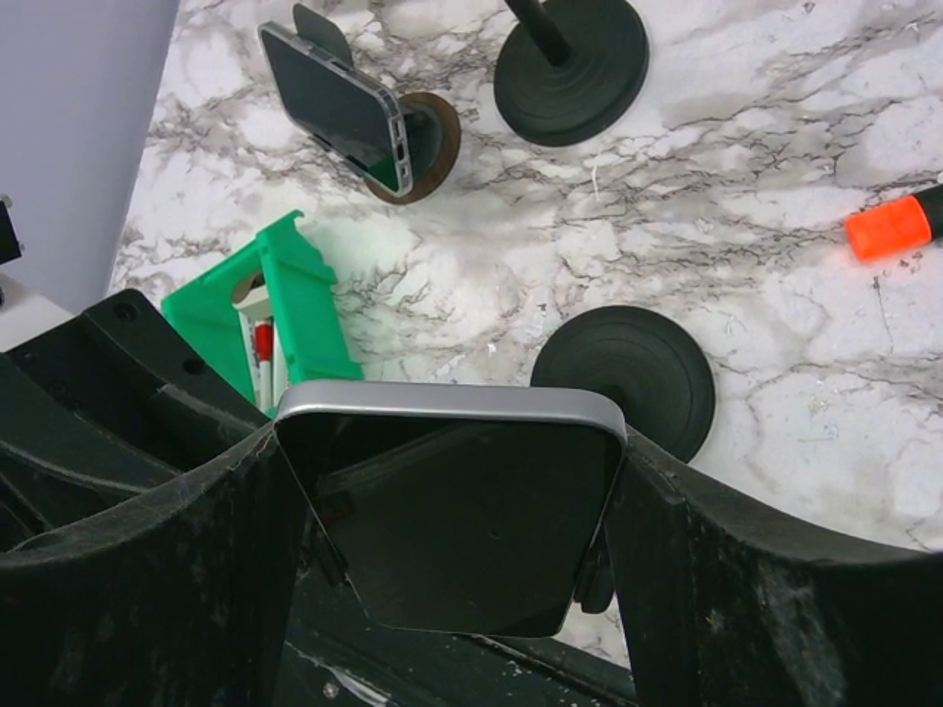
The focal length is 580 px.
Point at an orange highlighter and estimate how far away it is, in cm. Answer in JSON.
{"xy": [902, 224], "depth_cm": 29.8}
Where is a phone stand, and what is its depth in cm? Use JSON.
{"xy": [570, 69], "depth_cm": 39.5}
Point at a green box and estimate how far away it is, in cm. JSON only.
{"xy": [201, 312], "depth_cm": 48.9}
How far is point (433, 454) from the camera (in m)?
0.118
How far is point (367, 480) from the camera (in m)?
0.126
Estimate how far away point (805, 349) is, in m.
0.325
